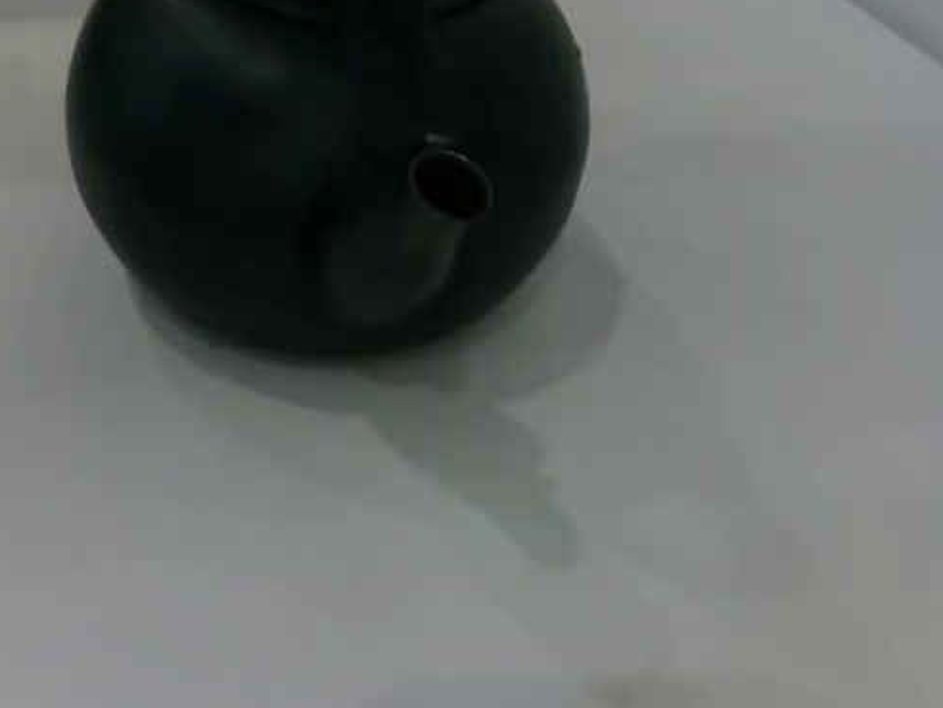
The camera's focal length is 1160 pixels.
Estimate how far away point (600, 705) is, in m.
0.230
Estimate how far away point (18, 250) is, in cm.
33.0
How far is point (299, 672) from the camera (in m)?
0.232
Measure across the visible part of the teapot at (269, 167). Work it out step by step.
Actual span ≈ 12.3 cm
Edge pixels: (73, 167), (583, 167)
Span in pixels = 583 - 73 = 510 px
